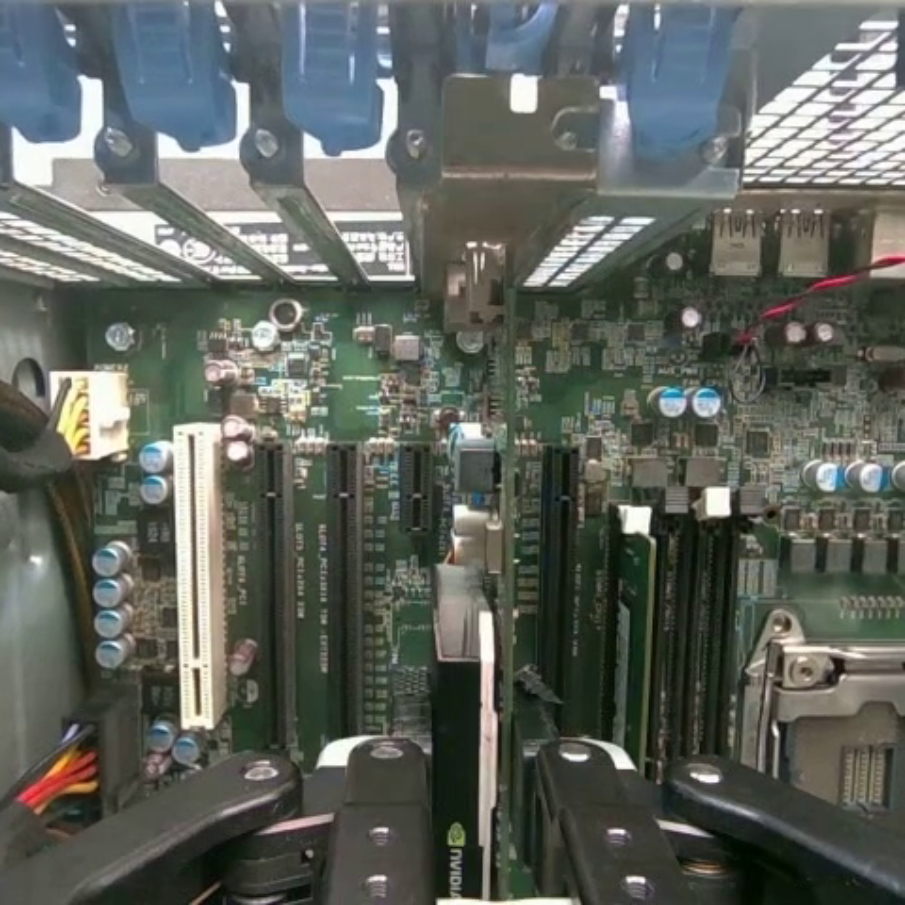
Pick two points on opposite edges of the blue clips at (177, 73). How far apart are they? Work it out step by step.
Physical size ≈ 1.2 cm
Edge pixels: (123, 85), (224, 63)
Size in the image = √((224 - 123)² + (85 - 63)²) = 103 px
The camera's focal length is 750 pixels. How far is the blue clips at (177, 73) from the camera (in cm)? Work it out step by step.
Distance from the camera = focal length · physical size / size in the image = 750 · 1.2 / 103 = 8.7 cm
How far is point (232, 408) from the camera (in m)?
0.21
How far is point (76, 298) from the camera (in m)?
0.21
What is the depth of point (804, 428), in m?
0.21
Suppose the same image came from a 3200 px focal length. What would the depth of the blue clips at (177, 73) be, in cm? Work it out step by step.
Distance from the camera = focal length · physical size / size in the image = 3200 · 1.2 / 103 = 37.3 cm
